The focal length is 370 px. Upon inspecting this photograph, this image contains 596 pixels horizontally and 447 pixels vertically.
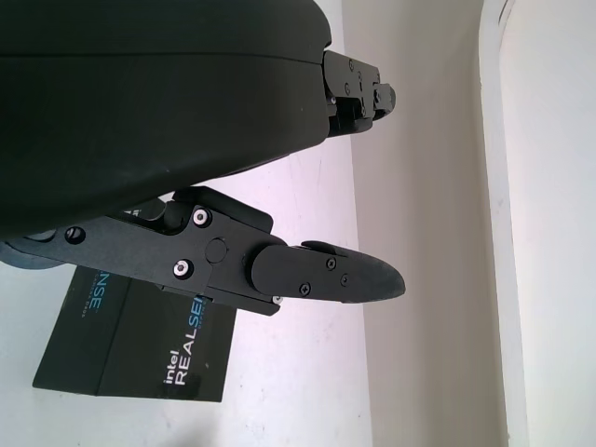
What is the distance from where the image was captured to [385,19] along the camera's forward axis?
1.773 feet

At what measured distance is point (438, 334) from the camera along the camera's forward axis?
54.2 centimetres

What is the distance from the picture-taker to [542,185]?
1.621ft

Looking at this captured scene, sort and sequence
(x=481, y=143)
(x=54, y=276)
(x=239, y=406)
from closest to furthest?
1. (x=54, y=276)
2. (x=239, y=406)
3. (x=481, y=143)

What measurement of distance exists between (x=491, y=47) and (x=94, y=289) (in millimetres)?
504

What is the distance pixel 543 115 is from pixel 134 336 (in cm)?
55.2

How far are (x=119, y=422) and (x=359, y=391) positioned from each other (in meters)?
0.463

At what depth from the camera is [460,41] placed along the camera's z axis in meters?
0.487

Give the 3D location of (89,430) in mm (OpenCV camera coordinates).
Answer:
(-104, 106, 182)

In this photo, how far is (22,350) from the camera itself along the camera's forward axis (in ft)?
0.515

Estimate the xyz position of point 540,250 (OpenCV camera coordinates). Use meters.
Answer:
(0.338, 0.043, 0.503)

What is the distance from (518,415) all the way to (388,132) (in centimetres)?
42.8

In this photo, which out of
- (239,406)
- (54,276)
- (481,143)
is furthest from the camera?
(481,143)

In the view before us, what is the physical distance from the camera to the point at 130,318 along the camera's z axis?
15.6 cm

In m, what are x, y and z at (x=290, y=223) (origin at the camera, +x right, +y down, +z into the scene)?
(-0.008, 0.004, 0.406)

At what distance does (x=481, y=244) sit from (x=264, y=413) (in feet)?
1.163

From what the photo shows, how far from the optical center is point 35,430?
6.28 inches

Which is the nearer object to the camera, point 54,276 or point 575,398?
point 54,276

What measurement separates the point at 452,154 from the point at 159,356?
18.32 inches

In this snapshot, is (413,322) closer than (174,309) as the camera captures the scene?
No

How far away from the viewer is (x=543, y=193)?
494 mm

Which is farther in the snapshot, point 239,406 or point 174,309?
point 239,406

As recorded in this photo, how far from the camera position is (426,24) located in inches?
20.00
